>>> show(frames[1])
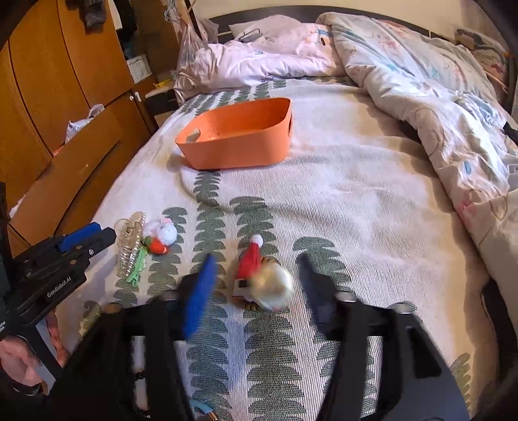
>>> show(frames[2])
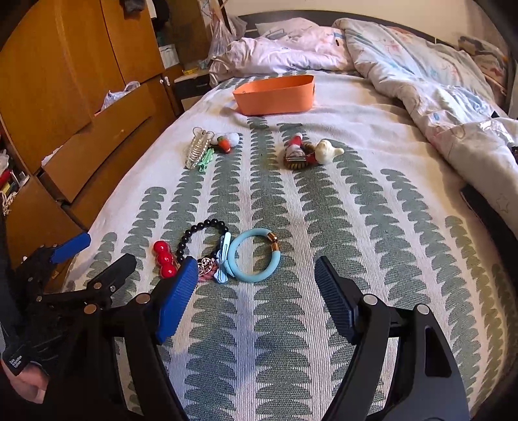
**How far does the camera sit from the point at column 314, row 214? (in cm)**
It's about 21.6 centimeters away.

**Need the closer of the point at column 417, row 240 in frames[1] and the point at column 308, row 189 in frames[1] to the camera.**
the point at column 417, row 240 in frames[1]

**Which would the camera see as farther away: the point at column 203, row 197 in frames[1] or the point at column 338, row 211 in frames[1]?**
The point at column 203, row 197 in frames[1] is deeper.

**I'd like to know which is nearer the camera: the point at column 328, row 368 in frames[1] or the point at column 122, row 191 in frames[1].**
That would be the point at column 328, row 368 in frames[1].

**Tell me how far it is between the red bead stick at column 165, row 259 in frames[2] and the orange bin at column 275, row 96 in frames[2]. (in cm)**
They're about 39.0 centimeters apart.

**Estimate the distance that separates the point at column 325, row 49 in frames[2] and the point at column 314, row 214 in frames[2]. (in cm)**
They're about 97.7 centimeters apart.

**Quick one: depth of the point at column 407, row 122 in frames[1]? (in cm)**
The camera is 29.9 centimeters from the point at column 407, row 122 in frames[1].

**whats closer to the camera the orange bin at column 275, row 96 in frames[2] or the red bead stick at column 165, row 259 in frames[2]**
Should be the red bead stick.

